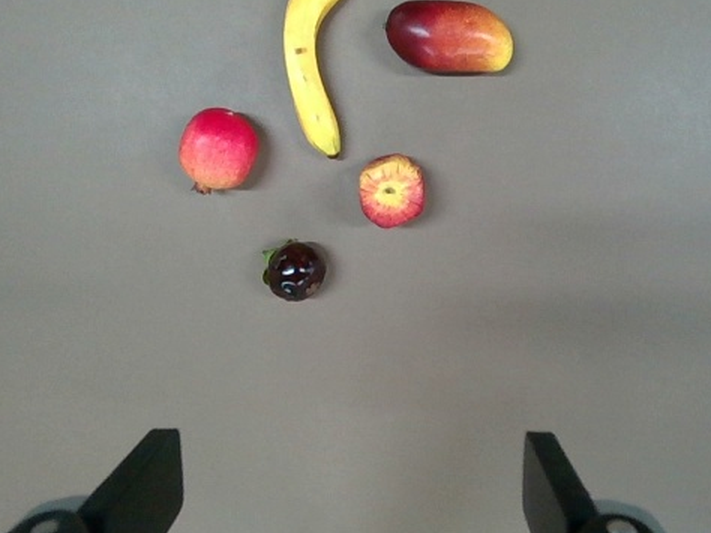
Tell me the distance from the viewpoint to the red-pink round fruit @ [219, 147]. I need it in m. 0.551
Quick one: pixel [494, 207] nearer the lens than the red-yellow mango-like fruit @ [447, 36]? no
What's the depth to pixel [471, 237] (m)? 0.610
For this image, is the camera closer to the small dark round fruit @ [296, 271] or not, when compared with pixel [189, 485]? yes
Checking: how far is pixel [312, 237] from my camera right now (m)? 0.629
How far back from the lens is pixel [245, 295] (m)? 0.649
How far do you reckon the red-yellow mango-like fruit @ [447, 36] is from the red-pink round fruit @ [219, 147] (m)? 0.236
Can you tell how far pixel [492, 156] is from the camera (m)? 0.591
